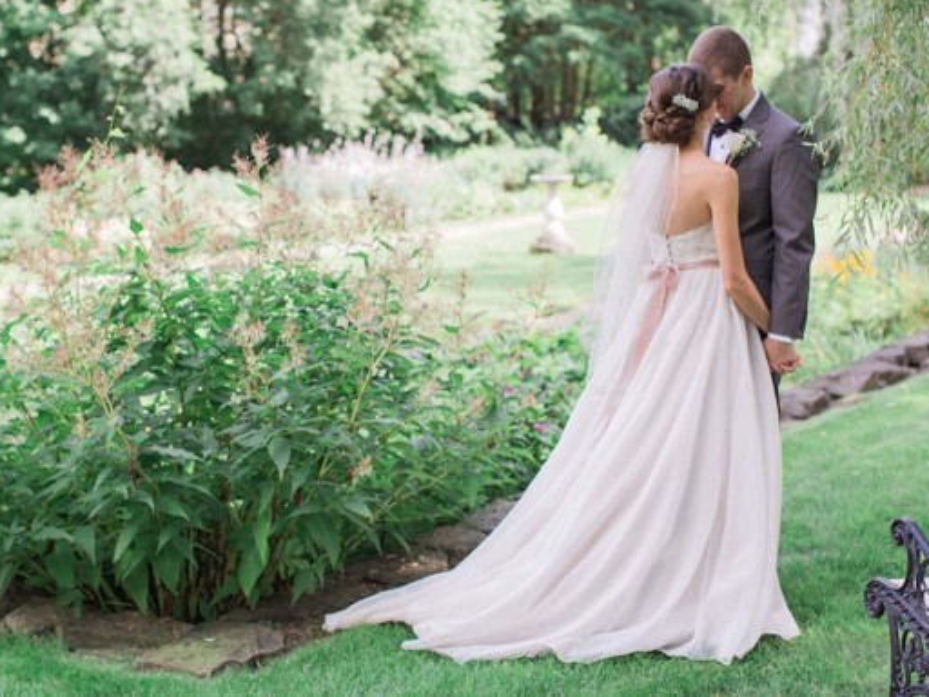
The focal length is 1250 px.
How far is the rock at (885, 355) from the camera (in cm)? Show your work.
Edge pixels: (867, 356), (909, 364)
Physical size: about 29.3 cm
Size in the image = sqrt((909 - 867)^2 + (364 - 356)^2) = 43 px
Depth = focal length * physical size / size in the image = 1250 * 29.3 / 43 = 851.7 cm
